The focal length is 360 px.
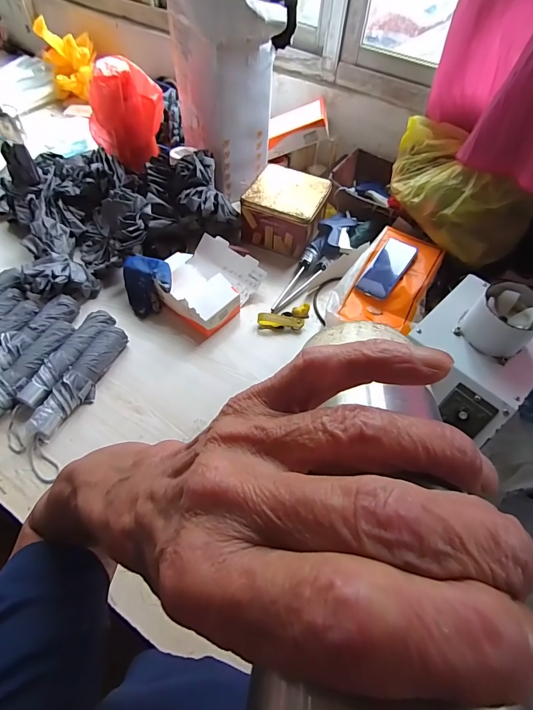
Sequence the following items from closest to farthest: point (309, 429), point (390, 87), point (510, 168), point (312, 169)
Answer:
point (309, 429) < point (510, 168) < point (390, 87) < point (312, 169)

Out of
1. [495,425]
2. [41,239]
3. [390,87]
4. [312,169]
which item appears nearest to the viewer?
[495,425]

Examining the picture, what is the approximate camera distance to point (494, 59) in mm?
781

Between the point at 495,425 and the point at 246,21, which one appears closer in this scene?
the point at 495,425

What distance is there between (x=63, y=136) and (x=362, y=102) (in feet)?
3.28

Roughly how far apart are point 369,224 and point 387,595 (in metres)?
1.01

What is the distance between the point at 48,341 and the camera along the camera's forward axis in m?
0.75

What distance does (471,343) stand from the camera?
525 mm

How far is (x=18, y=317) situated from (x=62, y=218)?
31.8 centimetres

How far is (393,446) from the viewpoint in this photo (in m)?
0.10

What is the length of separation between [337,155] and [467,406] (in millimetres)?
918

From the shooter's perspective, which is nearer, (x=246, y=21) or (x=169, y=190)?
(x=246, y=21)

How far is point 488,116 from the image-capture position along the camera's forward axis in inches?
28.55

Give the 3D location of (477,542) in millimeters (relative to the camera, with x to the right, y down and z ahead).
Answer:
(43, 38, 74)

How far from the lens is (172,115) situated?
43.87 inches

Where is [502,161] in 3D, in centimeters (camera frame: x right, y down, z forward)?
(46.7, -38.5, 72.2)

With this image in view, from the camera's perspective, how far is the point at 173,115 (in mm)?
1115

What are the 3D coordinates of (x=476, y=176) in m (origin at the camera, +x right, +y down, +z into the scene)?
(0.455, -0.389, 0.791)

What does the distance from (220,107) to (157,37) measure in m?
0.70

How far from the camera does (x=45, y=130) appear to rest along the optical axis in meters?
1.25

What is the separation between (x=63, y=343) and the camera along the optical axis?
2.445 feet

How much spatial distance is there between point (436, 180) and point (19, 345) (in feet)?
3.18

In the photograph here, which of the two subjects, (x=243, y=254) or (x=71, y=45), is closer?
(x=243, y=254)
